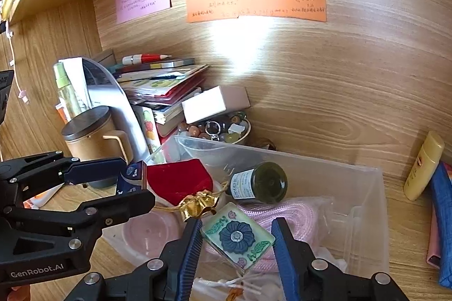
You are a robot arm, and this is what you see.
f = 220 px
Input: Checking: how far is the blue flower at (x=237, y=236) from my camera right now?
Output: 11.3 cm, roughly.
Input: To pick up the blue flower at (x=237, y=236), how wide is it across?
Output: Probably around 1.8 cm.
